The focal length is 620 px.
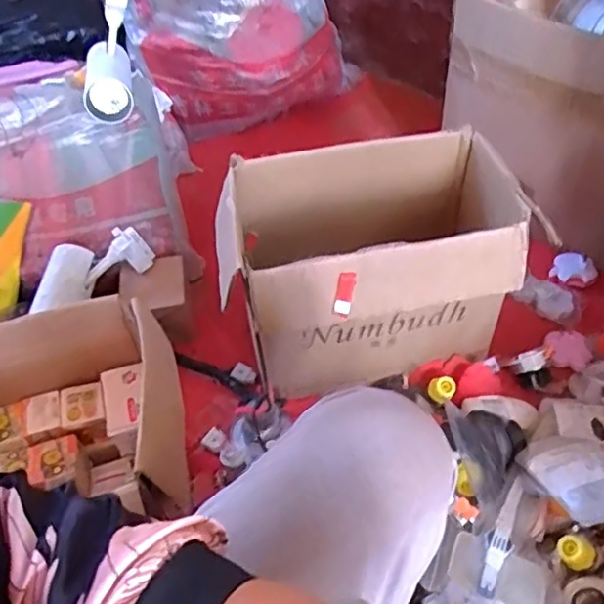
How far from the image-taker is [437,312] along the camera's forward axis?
2.788ft

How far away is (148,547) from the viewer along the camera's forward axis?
269mm

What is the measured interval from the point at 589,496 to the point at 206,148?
3.384 ft

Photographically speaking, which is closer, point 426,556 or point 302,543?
point 302,543

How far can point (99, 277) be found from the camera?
3.319 feet

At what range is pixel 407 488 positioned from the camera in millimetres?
412

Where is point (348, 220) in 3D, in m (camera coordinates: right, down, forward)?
(0.074, -0.130, 0.987)

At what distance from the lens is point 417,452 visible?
1.371 ft

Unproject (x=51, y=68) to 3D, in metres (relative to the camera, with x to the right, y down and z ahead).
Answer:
(-0.488, -0.454, 1.203)

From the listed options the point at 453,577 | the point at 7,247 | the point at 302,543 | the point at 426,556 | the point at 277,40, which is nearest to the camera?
the point at 302,543

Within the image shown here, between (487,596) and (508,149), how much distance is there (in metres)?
0.707

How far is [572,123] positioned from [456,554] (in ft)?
2.161

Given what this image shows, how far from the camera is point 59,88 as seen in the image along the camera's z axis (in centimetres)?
109.5

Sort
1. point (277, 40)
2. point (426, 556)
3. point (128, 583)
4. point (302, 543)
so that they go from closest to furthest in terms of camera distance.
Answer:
point (128, 583), point (302, 543), point (426, 556), point (277, 40)

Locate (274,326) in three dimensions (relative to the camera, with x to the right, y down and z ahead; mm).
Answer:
(-36, 33, 809)

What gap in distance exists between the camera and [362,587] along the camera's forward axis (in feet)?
1.310

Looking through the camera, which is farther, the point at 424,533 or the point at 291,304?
the point at 291,304

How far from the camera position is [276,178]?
0.897 metres

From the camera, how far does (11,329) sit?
0.660 m

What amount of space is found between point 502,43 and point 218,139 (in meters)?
0.663

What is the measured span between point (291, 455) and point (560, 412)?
58.2 centimetres

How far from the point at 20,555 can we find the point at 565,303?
0.997 meters

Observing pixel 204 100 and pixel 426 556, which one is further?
pixel 204 100
